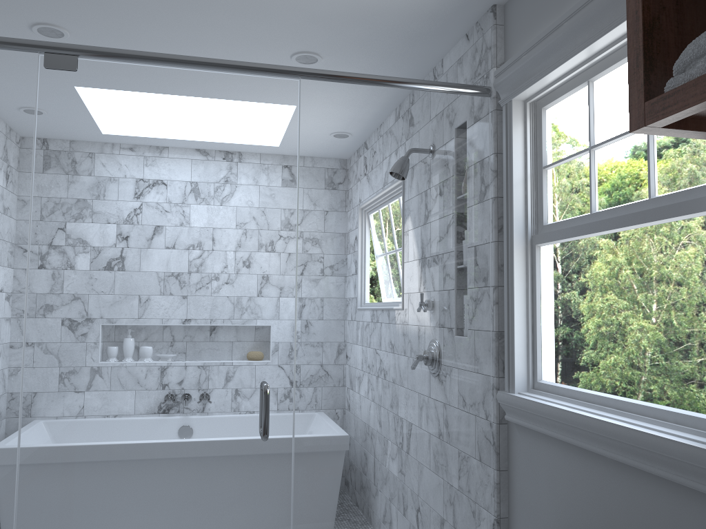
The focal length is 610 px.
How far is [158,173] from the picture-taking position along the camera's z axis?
677 cm

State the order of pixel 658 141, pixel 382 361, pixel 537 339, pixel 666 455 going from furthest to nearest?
pixel 658 141 → pixel 382 361 → pixel 537 339 → pixel 666 455

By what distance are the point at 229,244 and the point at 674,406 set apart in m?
9.42

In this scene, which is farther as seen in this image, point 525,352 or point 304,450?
point 304,450

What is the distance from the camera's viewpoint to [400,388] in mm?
5352

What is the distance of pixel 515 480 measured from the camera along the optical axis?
6.87ft

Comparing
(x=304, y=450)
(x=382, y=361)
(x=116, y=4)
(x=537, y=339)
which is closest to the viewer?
(x=537, y=339)

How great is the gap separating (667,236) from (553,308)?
29.6ft

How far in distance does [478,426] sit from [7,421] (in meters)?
4.05

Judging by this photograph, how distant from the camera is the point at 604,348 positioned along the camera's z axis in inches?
491

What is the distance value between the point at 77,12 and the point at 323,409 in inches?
177

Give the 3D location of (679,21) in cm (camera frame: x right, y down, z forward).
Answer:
(55, -41, 103)

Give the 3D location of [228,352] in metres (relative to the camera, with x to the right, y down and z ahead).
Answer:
(-1.24, 0.88, 6.10)

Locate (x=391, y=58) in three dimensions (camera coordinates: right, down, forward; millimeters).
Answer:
(176, -935, 2767)

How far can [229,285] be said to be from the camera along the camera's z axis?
6355mm

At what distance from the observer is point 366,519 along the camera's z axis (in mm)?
5335

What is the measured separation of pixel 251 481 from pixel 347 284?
2.56 metres

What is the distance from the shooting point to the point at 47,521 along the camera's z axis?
4461 mm

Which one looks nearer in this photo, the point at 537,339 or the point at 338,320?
the point at 537,339

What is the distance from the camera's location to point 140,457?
15.4 feet

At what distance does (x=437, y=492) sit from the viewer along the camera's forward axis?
4.64 m

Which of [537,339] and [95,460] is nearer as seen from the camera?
[537,339]

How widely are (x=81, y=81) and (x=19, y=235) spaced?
166 centimetres
